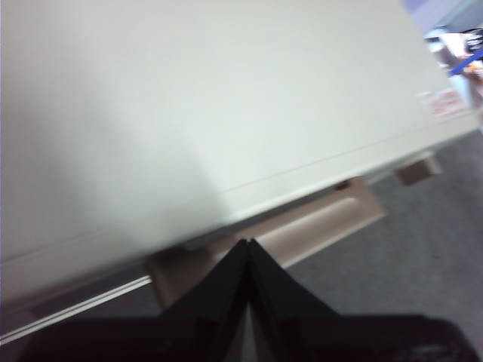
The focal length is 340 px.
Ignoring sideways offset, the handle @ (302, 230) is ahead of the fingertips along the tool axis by 4.6 cm.
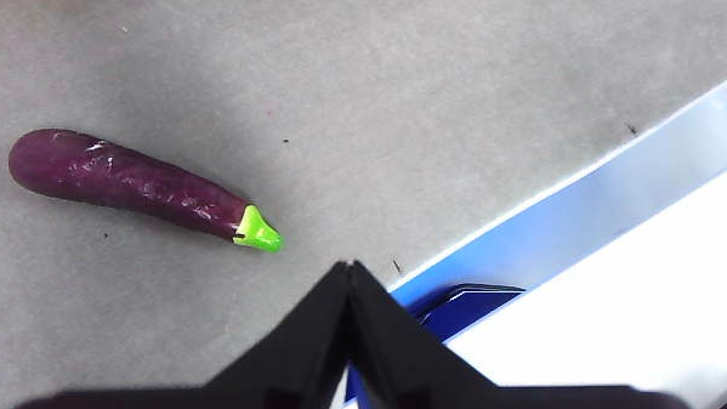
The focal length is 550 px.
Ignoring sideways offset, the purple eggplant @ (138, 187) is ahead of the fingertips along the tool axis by 19.1 cm.
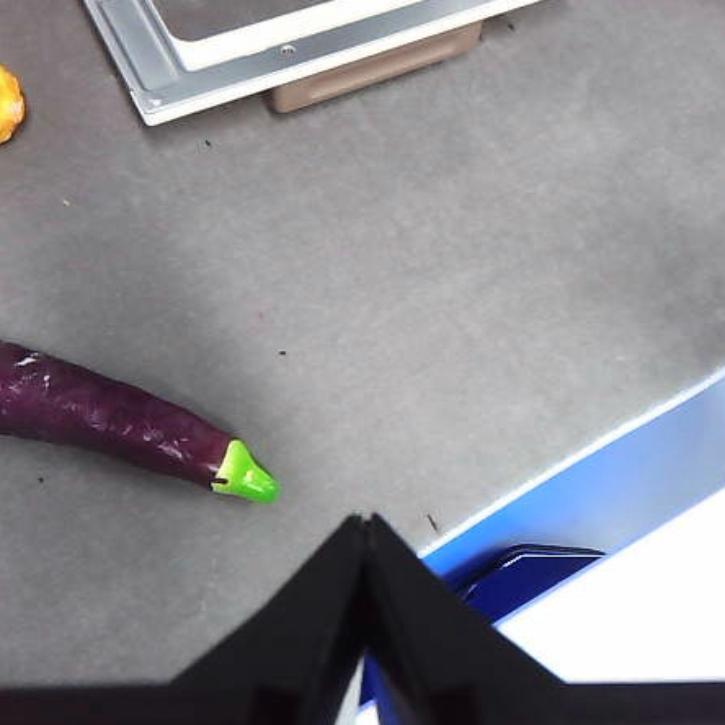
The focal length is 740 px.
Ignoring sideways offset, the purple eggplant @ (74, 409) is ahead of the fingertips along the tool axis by 19.2 cm.
